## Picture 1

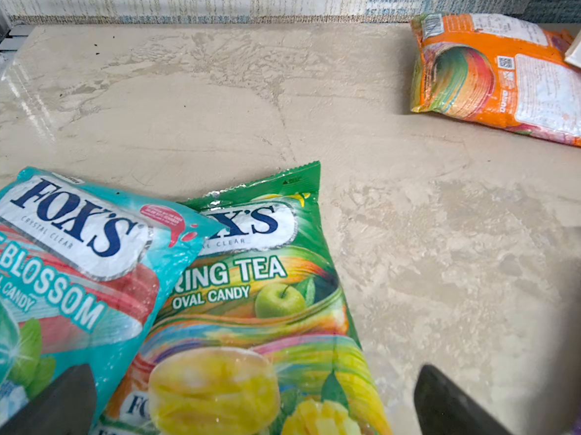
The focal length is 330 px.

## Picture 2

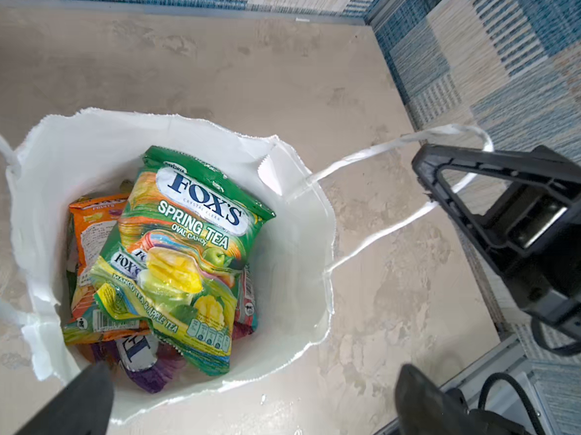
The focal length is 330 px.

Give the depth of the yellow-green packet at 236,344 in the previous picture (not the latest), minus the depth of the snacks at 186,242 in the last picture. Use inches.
-6 in

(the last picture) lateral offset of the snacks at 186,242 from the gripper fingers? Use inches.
2 in to the left

